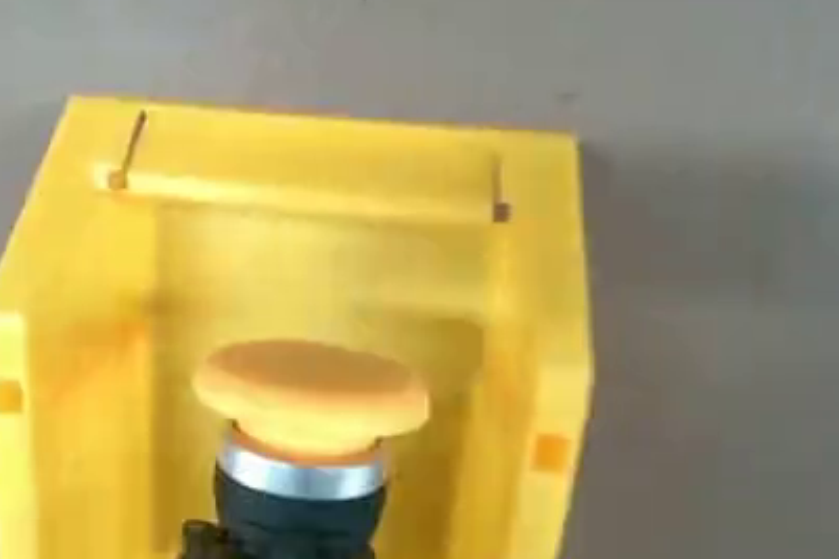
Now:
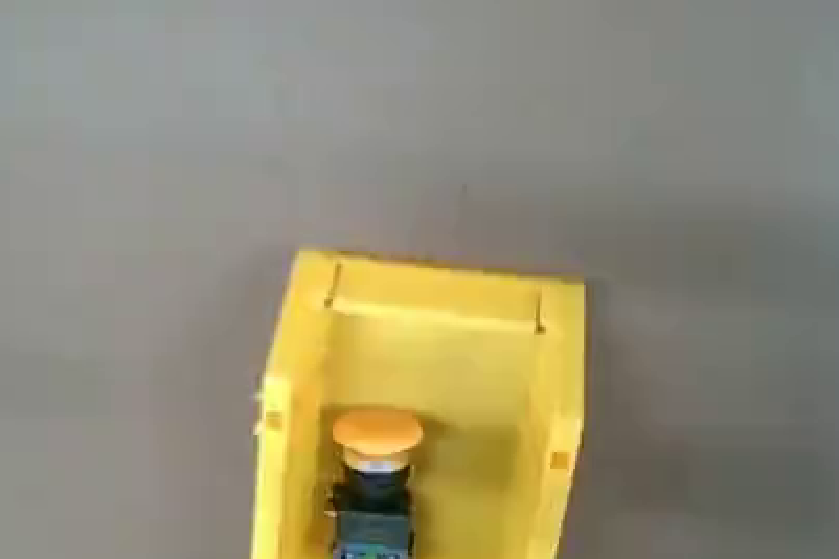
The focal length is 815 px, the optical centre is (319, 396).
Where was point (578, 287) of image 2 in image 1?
[565, 144]
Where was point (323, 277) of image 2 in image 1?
[111, 136]
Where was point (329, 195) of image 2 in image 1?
[126, 2]
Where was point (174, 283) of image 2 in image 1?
out of view
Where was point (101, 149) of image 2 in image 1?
out of view
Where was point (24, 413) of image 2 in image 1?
out of view
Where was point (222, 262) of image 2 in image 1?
out of view
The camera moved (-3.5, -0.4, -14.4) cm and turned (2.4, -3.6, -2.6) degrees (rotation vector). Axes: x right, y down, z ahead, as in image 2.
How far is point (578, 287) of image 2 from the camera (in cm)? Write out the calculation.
In image 1: (565, 144)
Lens distortion: small
With the camera's turn undone = (565, 144) rotated by (-2.4, 3.6, 2.6) degrees = (629, 189)
Disparity in y = 189 - 287 = -98 px
Pixels from centre = 189 - 396 = -207 px
Depth = (focal length * move down - pixels from centre * move ahead) / disparity = (815 * (-0.4) - (-207) * (-14.4)) / (-98) = (-326 - 2980.8) / (-98) = -3306.8 / (-98) = 33.7 cm
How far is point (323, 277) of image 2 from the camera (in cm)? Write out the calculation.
In image 1: (111, 136)
Lens distortion: small
With the camera's turn undone = (111, 136) rotated by (-2.4, 3.6, 2.6) degrees = (178, 169)
Disparity in x = 178 - 323 = -145 px
Pixels from centre = 178 - 319 = -141 px
Depth = (focal length * move right - pixels from centre * move ahead) / disparity = (815 * (-3.5) - (-141) * (-14.4)) / (-145) = (-2852.5 - 2030.4) / (-145) = -4882.9 / (-145) = 33.7 cm
